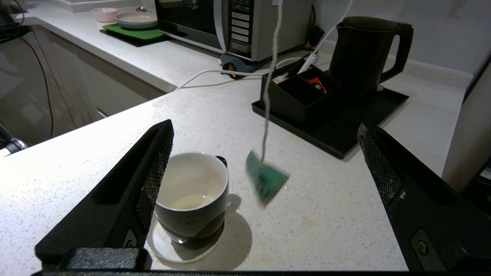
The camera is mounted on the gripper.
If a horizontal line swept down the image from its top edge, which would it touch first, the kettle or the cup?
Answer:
the kettle
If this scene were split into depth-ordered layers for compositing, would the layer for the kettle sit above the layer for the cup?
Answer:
no
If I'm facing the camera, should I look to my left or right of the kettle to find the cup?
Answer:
right
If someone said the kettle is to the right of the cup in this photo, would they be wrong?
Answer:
no
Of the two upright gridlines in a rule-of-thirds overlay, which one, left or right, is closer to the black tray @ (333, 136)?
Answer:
right
